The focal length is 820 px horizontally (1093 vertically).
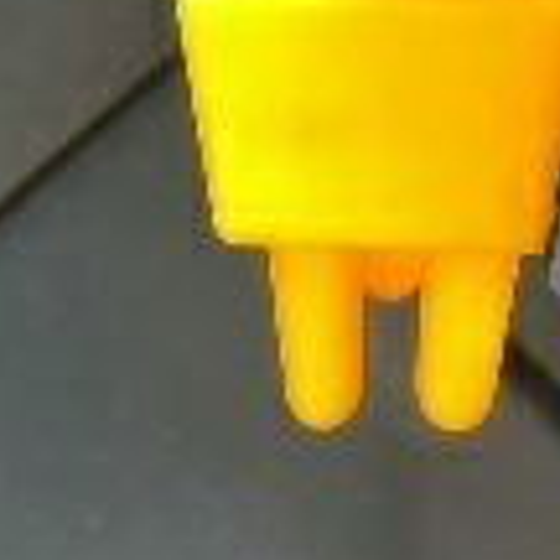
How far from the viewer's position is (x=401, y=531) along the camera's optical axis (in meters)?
0.26

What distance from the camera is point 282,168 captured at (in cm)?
12.9

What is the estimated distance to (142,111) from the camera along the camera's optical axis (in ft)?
1.15

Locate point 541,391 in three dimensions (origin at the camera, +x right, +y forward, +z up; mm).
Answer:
(93, 280, -30)

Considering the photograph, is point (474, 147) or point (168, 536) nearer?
point (474, 147)

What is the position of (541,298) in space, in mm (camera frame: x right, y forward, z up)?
(90, 270, -5)

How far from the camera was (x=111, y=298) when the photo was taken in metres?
0.31

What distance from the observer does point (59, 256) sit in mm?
323

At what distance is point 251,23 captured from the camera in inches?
4.51

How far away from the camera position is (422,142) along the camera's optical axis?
122 millimetres

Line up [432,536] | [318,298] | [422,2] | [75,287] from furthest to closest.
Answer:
[75,287] > [432,536] > [318,298] > [422,2]

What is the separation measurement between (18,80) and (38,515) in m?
0.13

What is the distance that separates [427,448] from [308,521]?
4.4cm

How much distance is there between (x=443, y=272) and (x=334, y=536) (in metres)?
0.13

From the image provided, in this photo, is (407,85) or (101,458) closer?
(407,85)

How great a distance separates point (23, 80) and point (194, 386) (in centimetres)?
11.6

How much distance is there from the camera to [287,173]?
130 mm

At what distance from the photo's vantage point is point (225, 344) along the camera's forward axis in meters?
0.30

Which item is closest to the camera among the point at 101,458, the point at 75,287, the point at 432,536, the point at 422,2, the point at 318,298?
the point at 422,2

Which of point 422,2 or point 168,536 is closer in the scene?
point 422,2

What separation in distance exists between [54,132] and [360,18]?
0.808ft

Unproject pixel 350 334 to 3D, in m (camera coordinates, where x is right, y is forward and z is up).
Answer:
(0.015, 0.168, -0.008)

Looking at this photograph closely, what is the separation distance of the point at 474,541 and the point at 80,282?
16.2 centimetres
